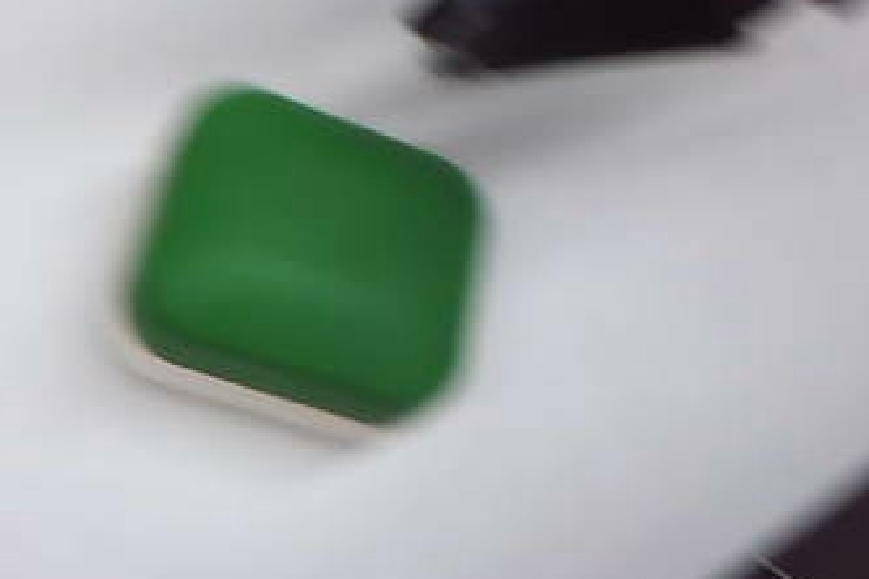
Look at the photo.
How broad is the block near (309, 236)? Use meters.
Approximately 0.095 meters.
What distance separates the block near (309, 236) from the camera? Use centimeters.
The camera is 33.5 centimeters from the block near (309, 236).
